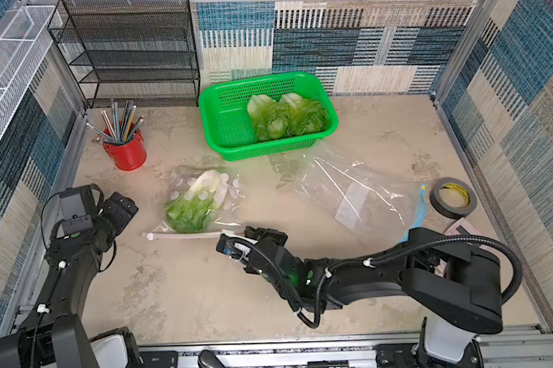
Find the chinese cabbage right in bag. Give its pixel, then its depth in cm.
(302, 116), 104.5 cm
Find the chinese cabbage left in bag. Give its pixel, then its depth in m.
(267, 119), 1.034 m
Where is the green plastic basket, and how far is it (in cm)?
(268, 115), 103.8 cm
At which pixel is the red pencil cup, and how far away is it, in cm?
(127, 155), 107.5 cm
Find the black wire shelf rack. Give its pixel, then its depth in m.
(123, 51), 1.111 m
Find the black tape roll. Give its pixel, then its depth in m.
(452, 213), 0.950 m
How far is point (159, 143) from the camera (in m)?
1.140
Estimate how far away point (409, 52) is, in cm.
114.1
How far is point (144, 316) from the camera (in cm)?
82.0
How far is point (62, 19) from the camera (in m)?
0.940
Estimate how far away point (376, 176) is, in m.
1.012
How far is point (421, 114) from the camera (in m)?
1.199
